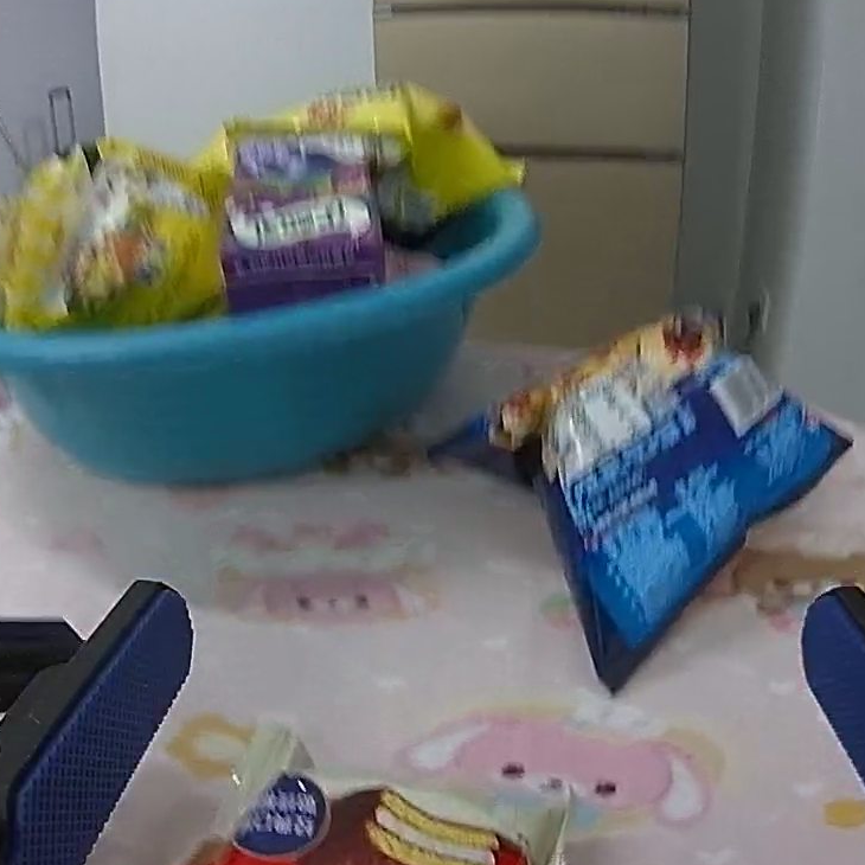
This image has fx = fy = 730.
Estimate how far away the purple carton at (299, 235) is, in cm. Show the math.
True span ≈ 6.3 cm
Edges: (220, 249), (379, 223)
Span in the image = √((379 - 220)² + (249 - 223)²) = 161 px
Depth = focal length · true span / span in the image = 730 · 6.3 / 161 = 28.6 cm
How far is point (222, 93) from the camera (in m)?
1.654
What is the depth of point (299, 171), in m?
0.316
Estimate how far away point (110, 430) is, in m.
0.279
